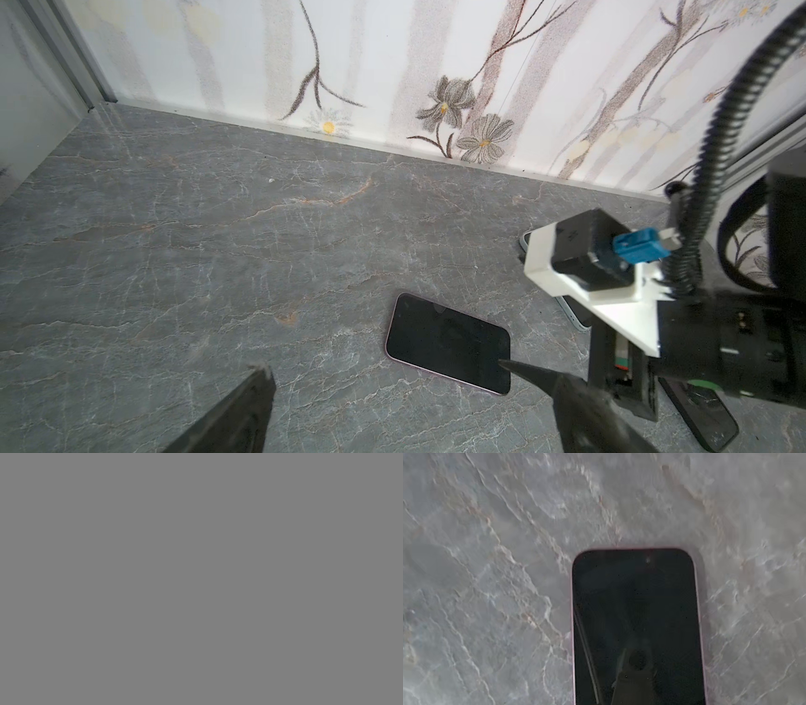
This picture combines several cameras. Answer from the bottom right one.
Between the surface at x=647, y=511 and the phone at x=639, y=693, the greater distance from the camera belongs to the surface at x=647, y=511.
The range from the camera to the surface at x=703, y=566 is 19.6 cm.
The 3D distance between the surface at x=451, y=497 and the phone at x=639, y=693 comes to 14.8 cm.
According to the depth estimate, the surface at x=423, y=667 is 19.3 cm from the camera.
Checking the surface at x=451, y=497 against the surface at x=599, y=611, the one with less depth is the surface at x=599, y=611.
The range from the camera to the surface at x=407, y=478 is 22.0 cm.
